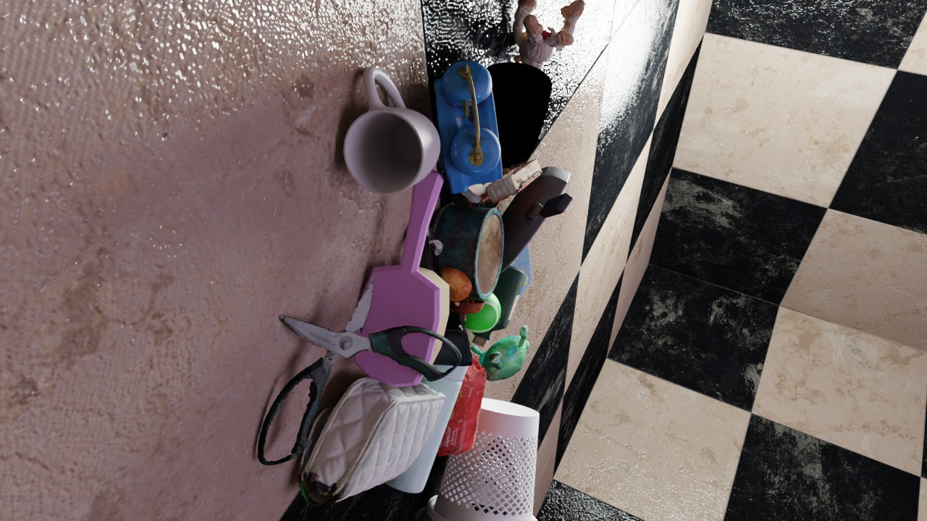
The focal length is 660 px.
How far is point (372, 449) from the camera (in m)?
0.724
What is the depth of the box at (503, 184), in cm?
83.7
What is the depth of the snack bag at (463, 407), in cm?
100.4
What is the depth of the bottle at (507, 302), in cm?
103.7
